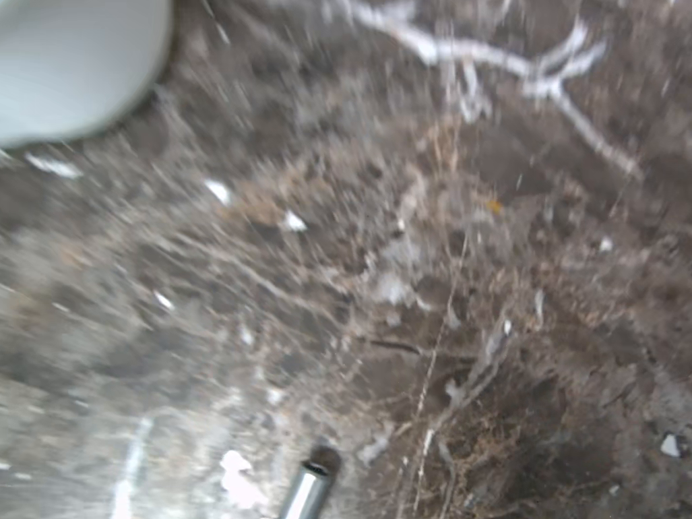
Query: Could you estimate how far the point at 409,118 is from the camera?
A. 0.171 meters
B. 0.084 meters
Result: A
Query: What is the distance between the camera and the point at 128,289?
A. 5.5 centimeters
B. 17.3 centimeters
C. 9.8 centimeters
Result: B
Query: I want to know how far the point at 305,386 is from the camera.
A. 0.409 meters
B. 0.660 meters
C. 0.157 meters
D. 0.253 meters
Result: C
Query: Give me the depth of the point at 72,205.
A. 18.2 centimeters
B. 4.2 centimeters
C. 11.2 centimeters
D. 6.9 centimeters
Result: A
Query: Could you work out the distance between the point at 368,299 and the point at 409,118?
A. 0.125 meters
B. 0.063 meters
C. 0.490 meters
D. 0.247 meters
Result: B
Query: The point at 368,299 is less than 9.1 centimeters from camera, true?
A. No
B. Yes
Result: A
